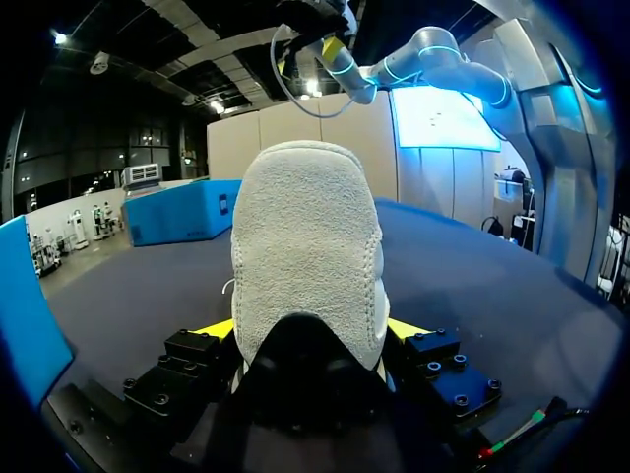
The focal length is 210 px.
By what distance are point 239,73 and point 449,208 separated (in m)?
5.508

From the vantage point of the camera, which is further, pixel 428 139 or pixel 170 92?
pixel 170 92

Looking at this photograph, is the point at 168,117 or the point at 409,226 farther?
the point at 168,117

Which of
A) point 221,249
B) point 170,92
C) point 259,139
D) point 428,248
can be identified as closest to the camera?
point 428,248

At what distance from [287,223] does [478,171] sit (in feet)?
8.968

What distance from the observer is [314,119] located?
209.2cm

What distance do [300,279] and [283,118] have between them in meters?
2.575

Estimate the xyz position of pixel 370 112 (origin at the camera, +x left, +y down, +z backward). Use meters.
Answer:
(-0.628, -1.407, -1.907)

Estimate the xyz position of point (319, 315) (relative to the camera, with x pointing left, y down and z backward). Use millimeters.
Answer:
(-2, 30, -79)

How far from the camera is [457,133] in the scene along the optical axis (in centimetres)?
138.0

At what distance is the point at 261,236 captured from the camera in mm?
85

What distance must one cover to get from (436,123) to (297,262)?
2.144 meters

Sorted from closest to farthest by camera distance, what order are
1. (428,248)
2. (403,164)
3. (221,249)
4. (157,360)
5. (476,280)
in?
1. (157,360)
2. (476,280)
3. (428,248)
4. (221,249)
5. (403,164)

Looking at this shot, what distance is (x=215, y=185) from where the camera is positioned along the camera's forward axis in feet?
1.575

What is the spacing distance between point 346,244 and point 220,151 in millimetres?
2924

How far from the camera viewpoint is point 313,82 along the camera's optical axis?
4.594 m

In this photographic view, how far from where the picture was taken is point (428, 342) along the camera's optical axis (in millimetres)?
71

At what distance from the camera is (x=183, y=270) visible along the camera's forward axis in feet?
0.927

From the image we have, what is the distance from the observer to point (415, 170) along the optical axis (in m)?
2.021

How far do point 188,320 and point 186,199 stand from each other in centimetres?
36.6

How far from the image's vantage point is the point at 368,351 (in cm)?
7.9

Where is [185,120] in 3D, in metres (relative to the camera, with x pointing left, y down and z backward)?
(4.102, -3.876, -4.927)
